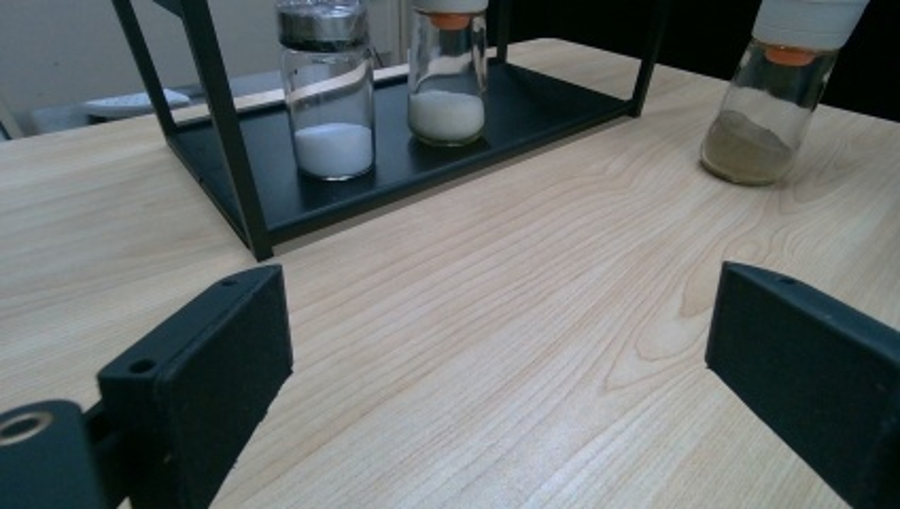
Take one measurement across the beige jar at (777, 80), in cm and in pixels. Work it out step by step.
True size ≈ 6.3 cm
Edge pixels: (739, 63), (818, 100)
Size in pixels = sqrt((818 - 739)^2 + (100 - 63)^2) = 87 px
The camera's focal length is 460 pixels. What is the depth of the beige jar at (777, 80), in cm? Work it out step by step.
Depth = focal length * true size / size in pixels = 460 * 6.3 / 87 = 33.3 cm
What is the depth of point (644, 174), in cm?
40.3
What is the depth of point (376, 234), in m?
0.316
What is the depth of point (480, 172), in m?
0.398
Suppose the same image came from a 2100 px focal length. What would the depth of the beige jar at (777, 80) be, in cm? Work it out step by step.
Depth = focal length * true size / size in pixels = 2100 * 6.3 / 87 = 152.1 cm
